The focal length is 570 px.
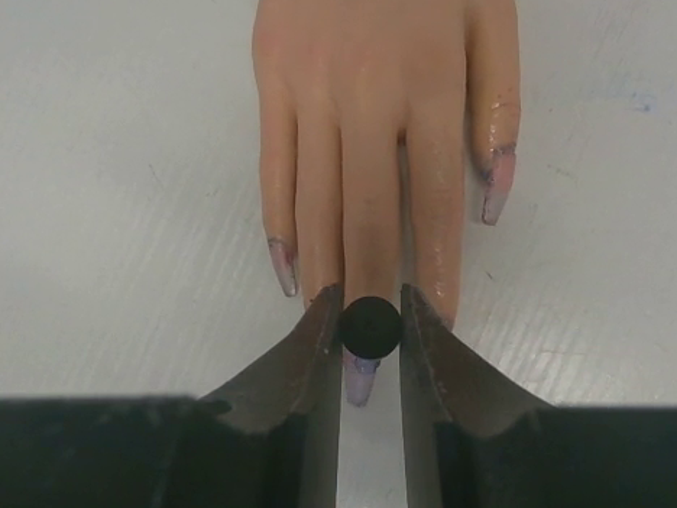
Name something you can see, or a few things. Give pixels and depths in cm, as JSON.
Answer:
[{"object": "black brush cap", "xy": [372, 327], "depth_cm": 12.9}]

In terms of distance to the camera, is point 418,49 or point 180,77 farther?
point 180,77

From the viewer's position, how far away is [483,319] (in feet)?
0.61

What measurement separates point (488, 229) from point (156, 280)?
0.381 ft

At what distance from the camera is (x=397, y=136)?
0.562 ft

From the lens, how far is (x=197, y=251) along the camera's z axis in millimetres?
201

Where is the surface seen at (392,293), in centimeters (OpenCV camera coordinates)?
(1.7, 1.2, 18.0)

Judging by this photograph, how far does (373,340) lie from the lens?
0.13 meters

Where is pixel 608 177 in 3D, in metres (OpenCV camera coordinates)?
(0.092, -0.026, 0.185)

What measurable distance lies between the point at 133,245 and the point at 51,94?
2.59 inches

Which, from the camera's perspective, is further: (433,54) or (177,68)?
(177,68)

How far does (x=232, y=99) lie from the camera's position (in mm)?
204

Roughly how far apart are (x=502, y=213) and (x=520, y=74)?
0.05 metres

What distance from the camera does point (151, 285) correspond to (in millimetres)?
202

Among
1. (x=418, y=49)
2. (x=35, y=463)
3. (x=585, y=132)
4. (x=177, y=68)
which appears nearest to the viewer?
(x=35, y=463)

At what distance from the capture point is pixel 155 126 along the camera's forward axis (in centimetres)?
20.7

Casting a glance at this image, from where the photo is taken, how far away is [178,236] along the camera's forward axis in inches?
7.97

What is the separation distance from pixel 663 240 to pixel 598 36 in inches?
2.93
